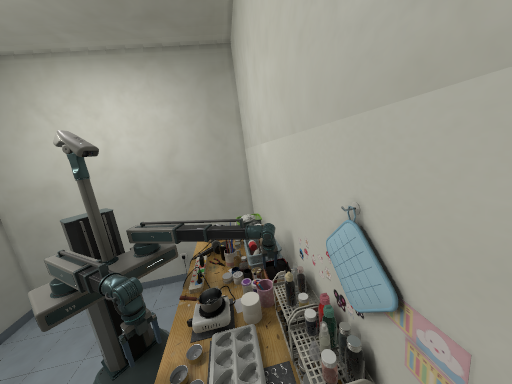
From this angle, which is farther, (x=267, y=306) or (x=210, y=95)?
(x=210, y=95)

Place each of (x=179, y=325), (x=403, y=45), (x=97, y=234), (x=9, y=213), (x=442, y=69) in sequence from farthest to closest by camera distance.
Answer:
(x=9, y=213), (x=97, y=234), (x=179, y=325), (x=403, y=45), (x=442, y=69)

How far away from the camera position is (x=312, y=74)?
0.504 metres

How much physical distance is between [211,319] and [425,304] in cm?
76.1

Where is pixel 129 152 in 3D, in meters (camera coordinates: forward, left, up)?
(2.061, 1.352, 0.422)

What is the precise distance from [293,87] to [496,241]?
0.601m

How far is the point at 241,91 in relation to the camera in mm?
1805

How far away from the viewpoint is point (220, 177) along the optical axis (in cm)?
226.7

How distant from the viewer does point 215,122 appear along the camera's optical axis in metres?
2.147

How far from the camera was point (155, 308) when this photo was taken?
201.3 cm

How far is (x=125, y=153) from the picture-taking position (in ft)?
6.748

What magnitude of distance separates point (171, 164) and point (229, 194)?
0.729 m

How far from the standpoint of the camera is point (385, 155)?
0.317 meters

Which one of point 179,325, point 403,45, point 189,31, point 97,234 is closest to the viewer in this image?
point 403,45

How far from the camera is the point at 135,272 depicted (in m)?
1.008

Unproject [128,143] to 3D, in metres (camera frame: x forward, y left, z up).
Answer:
(2.044, 1.352, 0.514)

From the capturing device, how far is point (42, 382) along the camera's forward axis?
142.7cm

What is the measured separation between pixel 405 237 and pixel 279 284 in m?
0.621

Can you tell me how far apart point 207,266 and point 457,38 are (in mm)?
1383

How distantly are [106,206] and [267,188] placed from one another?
6.257ft

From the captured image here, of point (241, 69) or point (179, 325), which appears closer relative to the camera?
point (179, 325)

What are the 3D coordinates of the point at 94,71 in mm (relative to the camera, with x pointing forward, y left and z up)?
(1882, 1576, 1176)
